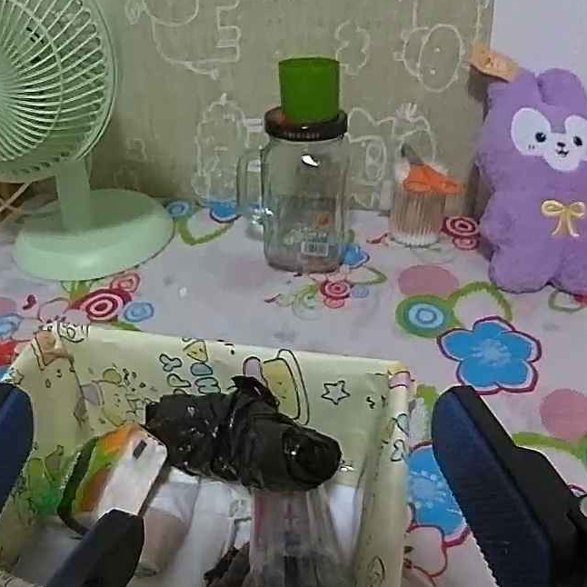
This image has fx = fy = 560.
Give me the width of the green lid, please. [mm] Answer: Around 48 millimetres across.
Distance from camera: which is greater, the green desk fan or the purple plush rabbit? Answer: I think the purple plush rabbit.
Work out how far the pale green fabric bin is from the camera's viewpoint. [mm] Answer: Depth: 308 millimetres.
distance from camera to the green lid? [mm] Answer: About 436 millimetres from the camera.
